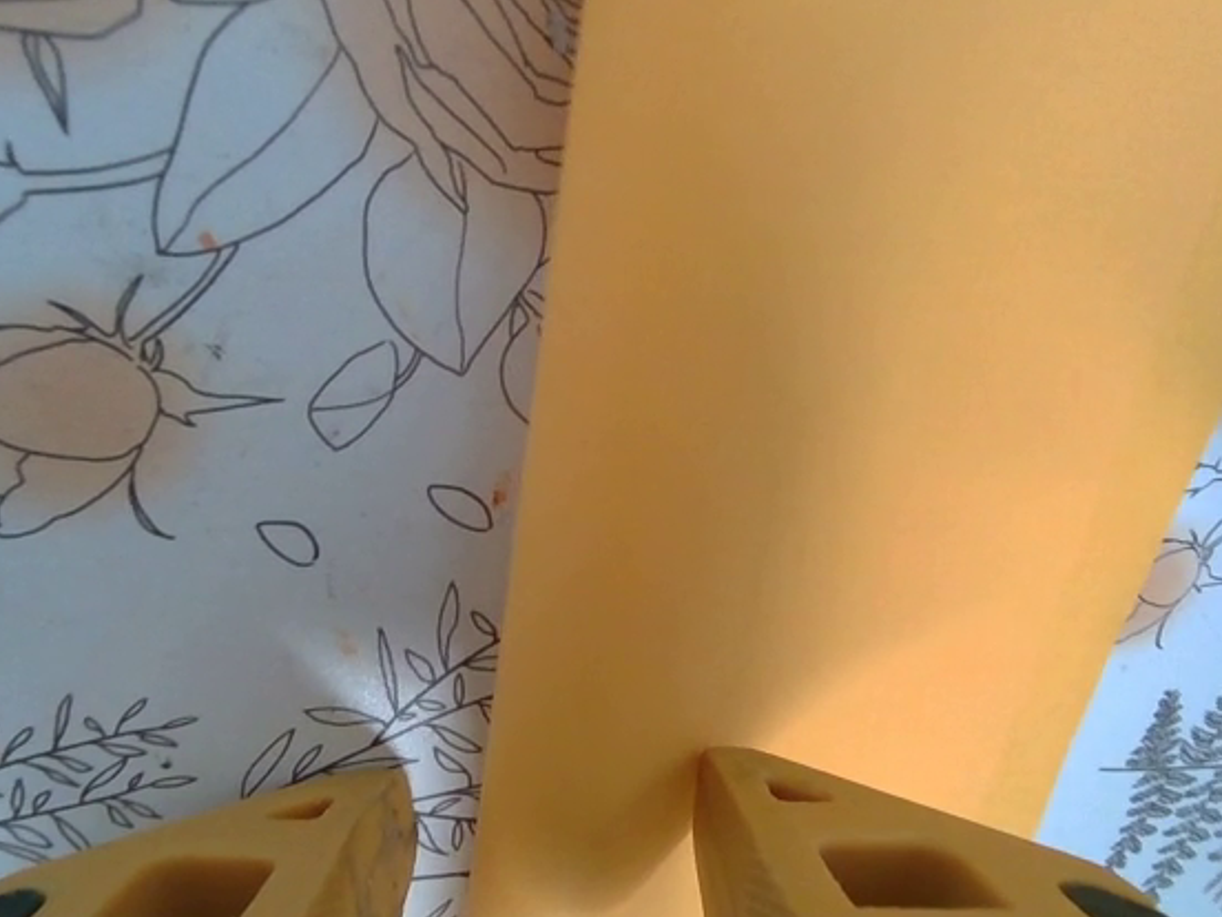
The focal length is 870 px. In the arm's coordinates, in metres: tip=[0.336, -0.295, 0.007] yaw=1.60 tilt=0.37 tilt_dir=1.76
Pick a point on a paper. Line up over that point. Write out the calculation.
Paper: at (846, 382)
Spot straight below the gripper: (538, 784)
Gap right in the image ≈ 0.034 m
Gap up in the image ≈ 0.042 m
Image right, in the arm's axes = (cos(yaw), sin(yaw)) = (cos(1.60), sin(1.60)) = (-0.029, 1.000)
Image up, in the arm's axes = (-sin(yaw), cos(yaw)) = (-1.000, -0.029)
Move = gap right * image right + gap up * image up = 0.034 * (-0.029, 1.000) + 0.042 * (-1.000, -0.029) = (-0.043, 0.033) m
New position = tip + move = (0.336, -0.295) + (-0.043, 0.033) = (0.293, -0.262) m
Length of the move = sqrt((-0.043)^2 + 0.033^2) = 0.054 m
Lined up before moving (within 0.02 m)? 0.054 >= 0.02, so no
